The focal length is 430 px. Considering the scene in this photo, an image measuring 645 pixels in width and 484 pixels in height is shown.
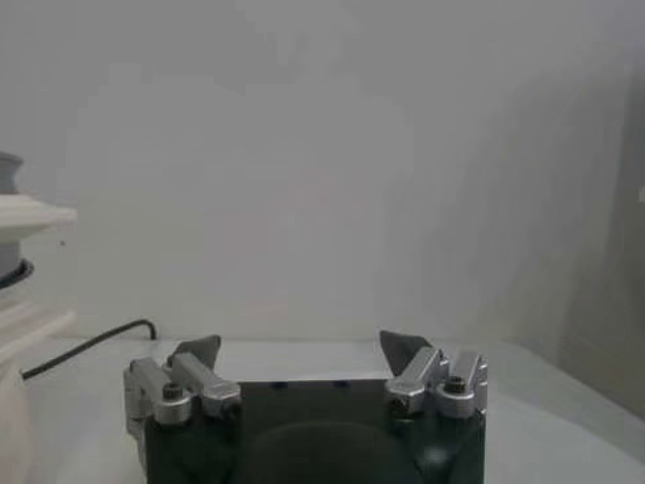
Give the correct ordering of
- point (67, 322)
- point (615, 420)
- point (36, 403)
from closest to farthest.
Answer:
1. point (67, 322)
2. point (36, 403)
3. point (615, 420)

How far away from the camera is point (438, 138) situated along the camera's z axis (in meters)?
0.604

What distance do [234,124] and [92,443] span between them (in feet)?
1.321

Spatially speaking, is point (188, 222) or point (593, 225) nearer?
point (188, 222)

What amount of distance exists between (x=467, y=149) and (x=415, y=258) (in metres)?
0.165

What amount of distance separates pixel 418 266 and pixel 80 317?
1.562 feet

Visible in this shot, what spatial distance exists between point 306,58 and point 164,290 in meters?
0.364

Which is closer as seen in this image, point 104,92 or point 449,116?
point 104,92

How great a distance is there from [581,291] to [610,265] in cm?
5.6

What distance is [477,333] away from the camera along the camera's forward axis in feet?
2.099

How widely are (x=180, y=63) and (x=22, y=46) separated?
0.198 m

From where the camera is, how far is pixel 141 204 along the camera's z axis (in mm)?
567

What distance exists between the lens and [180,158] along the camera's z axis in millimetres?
566

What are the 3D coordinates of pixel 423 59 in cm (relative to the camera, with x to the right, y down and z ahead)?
(13.3, -24.2, 58.9)

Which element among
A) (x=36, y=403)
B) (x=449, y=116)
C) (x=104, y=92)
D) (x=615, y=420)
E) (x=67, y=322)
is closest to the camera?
(x=67, y=322)

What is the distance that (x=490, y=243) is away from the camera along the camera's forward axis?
0.628 metres

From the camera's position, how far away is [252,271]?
0.594 metres

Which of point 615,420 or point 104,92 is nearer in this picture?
point 615,420

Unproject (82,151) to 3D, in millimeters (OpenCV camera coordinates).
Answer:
(-318, -119, 549)

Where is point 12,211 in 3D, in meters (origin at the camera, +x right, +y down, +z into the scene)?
(-0.148, -0.015, 0.195)

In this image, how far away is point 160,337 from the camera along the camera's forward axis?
1.922ft

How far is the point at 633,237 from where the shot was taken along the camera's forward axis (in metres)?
0.651

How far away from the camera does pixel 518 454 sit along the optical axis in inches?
13.94
